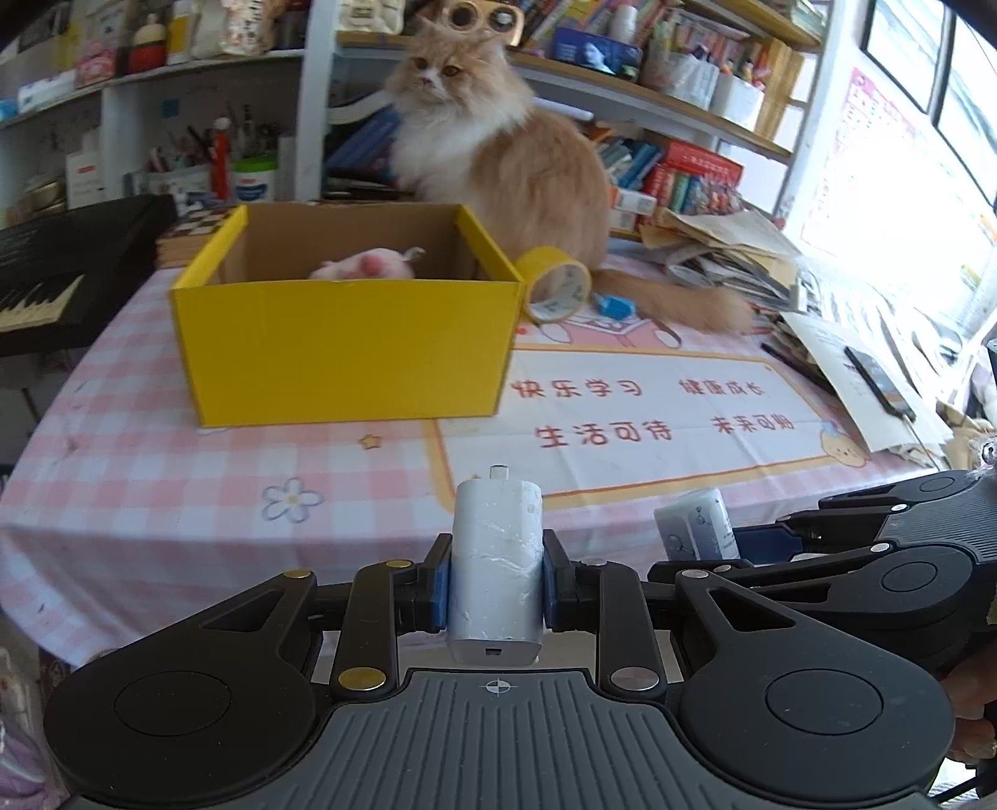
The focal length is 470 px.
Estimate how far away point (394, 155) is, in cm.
50.5
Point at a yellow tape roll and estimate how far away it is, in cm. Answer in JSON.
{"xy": [558, 284], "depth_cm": 54.5}
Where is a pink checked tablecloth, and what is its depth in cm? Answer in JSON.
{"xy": [187, 468], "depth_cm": 27.1}
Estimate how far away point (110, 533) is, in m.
0.22
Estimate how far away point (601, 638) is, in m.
0.07
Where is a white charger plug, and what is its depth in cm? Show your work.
Position in the image: (496, 561)
Edges: (450, 566), (541, 566)
Span in the image = 541 - 450 = 91 px
Actual span: about 2.4 cm
Depth = focal length * actual span / span in the image = 470 * 2.4 / 91 = 12.4 cm
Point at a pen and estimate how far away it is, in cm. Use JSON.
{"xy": [221, 161], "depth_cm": 53.7}
